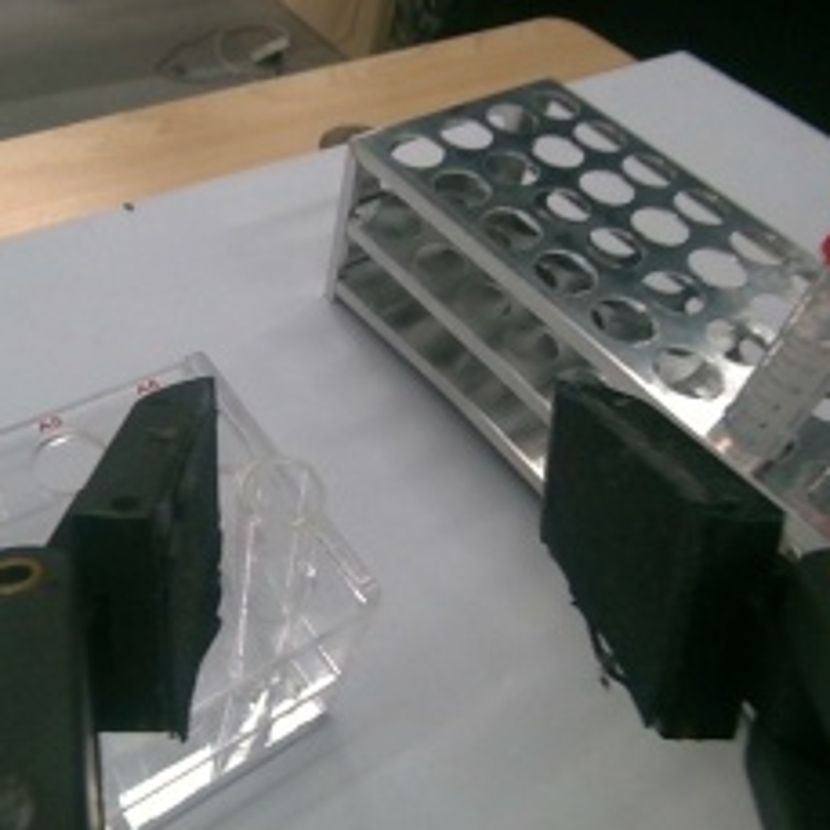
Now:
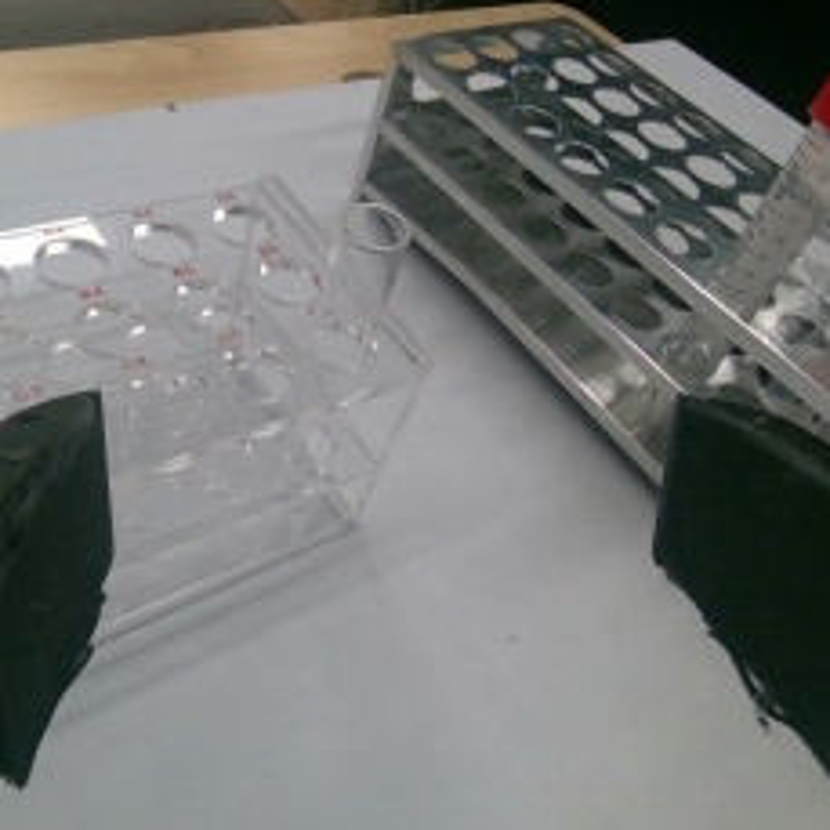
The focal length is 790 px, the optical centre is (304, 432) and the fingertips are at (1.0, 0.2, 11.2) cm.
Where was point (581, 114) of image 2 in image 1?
[563, 212]
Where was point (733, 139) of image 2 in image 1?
[748, 219]
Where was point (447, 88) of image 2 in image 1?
[411, 194]
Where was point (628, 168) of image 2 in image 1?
[620, 279]
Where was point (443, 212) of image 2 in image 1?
[420, 313]
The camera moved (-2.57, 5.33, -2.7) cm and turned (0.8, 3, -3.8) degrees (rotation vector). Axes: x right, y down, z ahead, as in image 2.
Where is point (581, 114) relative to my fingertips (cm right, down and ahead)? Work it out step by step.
In image 1: (563, 212)
Lens distortion: small
Without the rotation = (563, 212) rotated by (-0.8, -3, 3.8) degrees = (530, 243)
Shift in y = 243 − 114 = 129 px
Pixels from centre = 243 − 432 = -189 px
Depth = (focal length × move down − pixels from centre × move ahead) ÷ shift = (790 × 5.33 − (-189) × (-2.7)) ÷ 129 = (4210.7 − 510.3) ÷ 129 = 3700.4 ÷ 129 = 28.7 cm
Right of the camera = (x − centre x) × depth ÷ focal length = (581 − 304) × 28.7 ÷ 790 = 10.1 cm
Down from the camera = (y − centre y) × depth ÷ focal length = (114 − 432) × 28.7 ÷ 790 = -11.6 cm
Offset = (right, down, depth) − fingertips = (10.1, -11.6, 28.7) − (1.0, 0.2, 11.2) = (9.1, -11.8, 17.5) cm
Is that point where the fingertips would close? no
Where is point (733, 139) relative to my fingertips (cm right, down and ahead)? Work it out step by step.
In image 1: (748, 219)
Lens distortion: small
Without the rotation = (748, 219) rotated by (-0.8, -3, 3.8) degrees = (706, 264)
Shift in y = 264 − 139 = 125 px
Pixels from centre = 264 − 432 = -168 px
Depth = (focal length × move down − pixels from centre × move ahead) ÷ shift = (790 × 5.33 − (-168) × (-2.7)) ÷ 125 = (4210.7 − 453.6) ÷ 125 = 3757.1 ÷ 125 = 30.1 cm
Right of the camera ≈ 16.6 cm
Down from the camera ≈ -11.3 cm
Offset = (right, down, depth) − fingertips = (16.6, -11.3, 30.1) − (1.0, 0.2, 11.2) = (15.6, -11.5, 18.9) cm
Is that point where the fingertips would close? no
